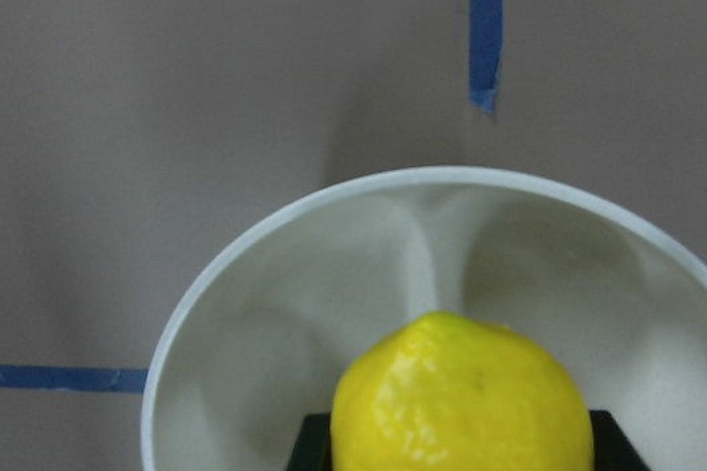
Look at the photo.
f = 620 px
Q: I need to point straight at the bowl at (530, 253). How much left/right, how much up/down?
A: 3 centimeters to the right, 4 centimeters up
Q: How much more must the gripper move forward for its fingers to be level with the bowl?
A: 5 centimeters
